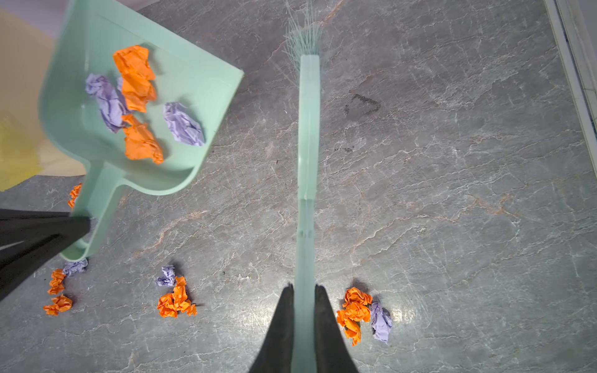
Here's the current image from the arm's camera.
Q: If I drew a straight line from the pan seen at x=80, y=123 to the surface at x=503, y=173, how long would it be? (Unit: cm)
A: 46.3
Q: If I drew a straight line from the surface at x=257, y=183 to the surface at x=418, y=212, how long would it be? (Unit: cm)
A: 23.3
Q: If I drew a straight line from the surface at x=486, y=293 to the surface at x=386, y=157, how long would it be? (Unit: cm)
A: 19.0
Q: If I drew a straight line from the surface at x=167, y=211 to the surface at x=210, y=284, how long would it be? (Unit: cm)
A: 14.3
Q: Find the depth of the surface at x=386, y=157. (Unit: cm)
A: 28.8
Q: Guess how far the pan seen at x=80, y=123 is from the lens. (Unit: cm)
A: 20.0
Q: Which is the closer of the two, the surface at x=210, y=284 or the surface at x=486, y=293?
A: surface at x=486, y=293
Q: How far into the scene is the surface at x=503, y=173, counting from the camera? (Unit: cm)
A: 25.5
